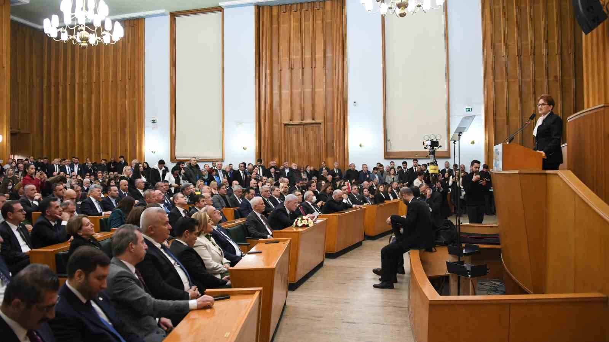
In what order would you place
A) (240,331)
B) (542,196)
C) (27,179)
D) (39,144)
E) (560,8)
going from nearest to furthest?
(240,331), (542,196), (27,179), (560,8), (39,144)

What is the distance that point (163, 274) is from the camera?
9.41 ft

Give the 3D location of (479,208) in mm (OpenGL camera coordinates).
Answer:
(3524, -761, -8727)

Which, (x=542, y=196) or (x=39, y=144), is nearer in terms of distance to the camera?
(x=542, y=196)

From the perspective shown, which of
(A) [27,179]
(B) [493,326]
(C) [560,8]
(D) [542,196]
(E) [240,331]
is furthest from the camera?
(C) [560,8]

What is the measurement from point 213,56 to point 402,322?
12447 mm

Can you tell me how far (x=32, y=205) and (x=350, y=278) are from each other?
461 cm

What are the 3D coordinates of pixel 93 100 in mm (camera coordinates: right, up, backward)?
(-7657, 2557, -15719)

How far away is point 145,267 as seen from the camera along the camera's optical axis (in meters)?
2.75

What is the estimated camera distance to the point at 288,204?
605 centimetres

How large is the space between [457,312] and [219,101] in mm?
12869

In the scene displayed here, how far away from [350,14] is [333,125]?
11.5 feet

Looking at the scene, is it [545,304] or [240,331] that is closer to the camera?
[240,331]

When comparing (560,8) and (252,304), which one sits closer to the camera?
(252,304)

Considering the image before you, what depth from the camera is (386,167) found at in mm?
13086

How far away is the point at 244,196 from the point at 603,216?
20.9ft

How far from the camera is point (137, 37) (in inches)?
600

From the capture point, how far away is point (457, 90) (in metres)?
12.9

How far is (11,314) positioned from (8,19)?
1469cm

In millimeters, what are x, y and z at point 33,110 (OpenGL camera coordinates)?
(-10032, 2249, -16078)

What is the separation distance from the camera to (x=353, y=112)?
1364 cm

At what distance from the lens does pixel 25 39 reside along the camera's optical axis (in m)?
15.6

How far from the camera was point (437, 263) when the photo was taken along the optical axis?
17.2 ft
